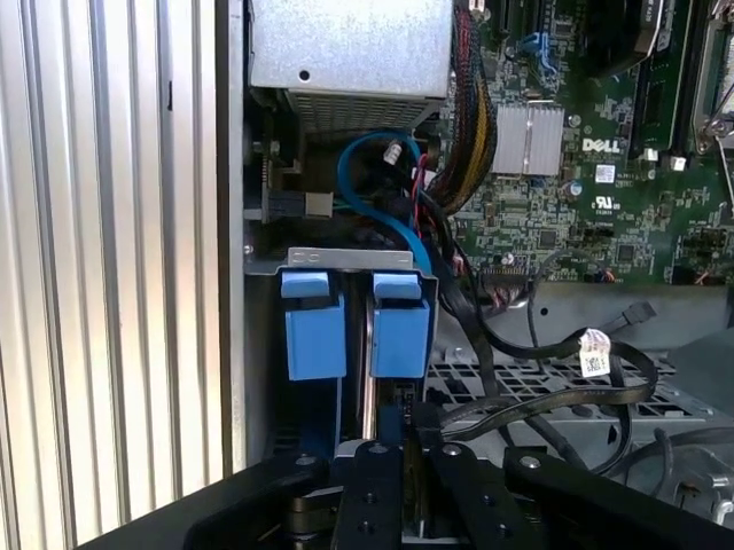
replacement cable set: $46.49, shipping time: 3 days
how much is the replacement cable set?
$46.49

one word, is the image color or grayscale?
color

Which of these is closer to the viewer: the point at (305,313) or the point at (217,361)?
the point at (305,313)

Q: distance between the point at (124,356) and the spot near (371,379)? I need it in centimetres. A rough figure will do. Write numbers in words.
twenty-three centimetres

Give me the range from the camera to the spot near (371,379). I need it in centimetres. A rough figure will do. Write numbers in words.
seventeen centimetres

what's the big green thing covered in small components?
a circuit board (motherboard)

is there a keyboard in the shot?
no, no keyboard

